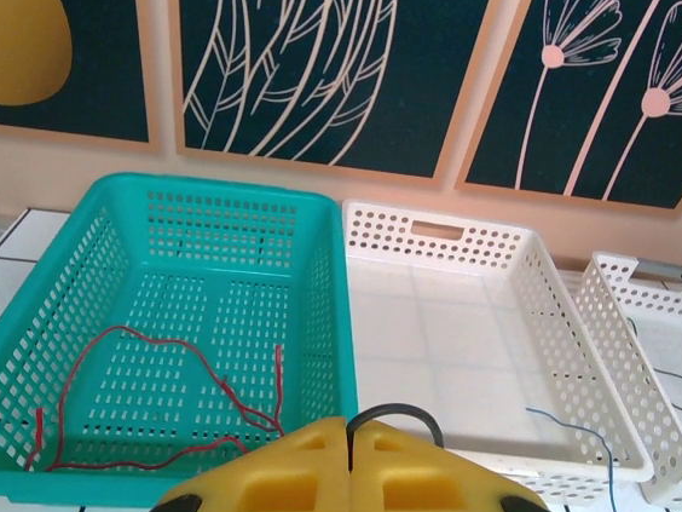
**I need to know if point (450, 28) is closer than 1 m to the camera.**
yes

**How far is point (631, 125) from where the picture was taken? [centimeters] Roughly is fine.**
I'd estimate 58 cm.

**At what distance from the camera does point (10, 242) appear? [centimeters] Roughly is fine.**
Close to 56 cm.

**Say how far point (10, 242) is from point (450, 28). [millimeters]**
Best guess: 553 mm.

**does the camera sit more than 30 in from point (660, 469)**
no

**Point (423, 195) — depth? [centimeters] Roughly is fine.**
It's roughly 63 cm from the lens.

